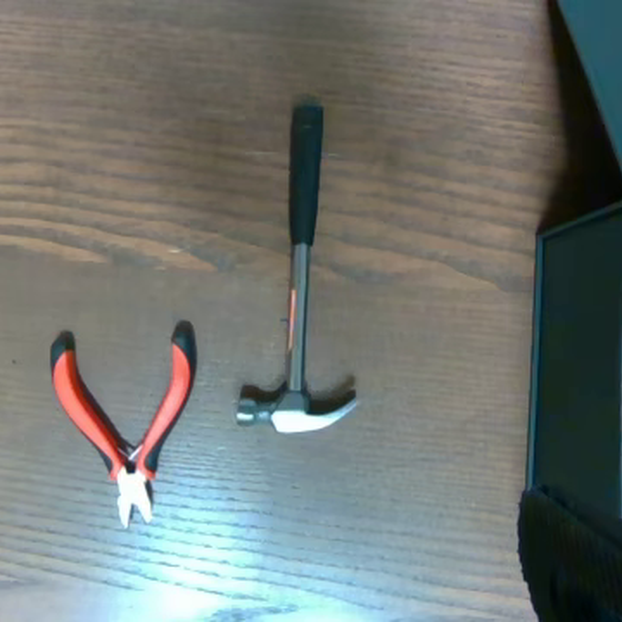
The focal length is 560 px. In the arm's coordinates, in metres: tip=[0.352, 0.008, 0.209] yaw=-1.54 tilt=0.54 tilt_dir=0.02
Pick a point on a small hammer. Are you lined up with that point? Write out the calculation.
Small hammer: pixel (282, 408)
Spot straight below the gripper: (244, 405)
Error right in the image ≈ 0.020 m
Error up in the image ≈ -0.001 m
Image right, in the arm's axes = (cos(yaw), sin(yaw)) = (cos(-1.54), sin(-1.54)) = (0.031, -1.000)
Image up, in the arm's axes = (-sin(yaw), cos(yaw)) = (1.000, 0.031)
Move = error right · image right + error up · image up = 0.020 · (0.031, -1.000) + (-0.001) · (1.000, 0.031) = (0.000, -0.020) m
Goal = tip + move = (0.352, 0.008) + (0.000, -0.020) = (0.352, -0.012) m
Distance to move = √(0.000² + (-0.020)²) = 0.02000 m
Lined up (within 0.02 m)? 0.02000 ≥ 0.02, so no
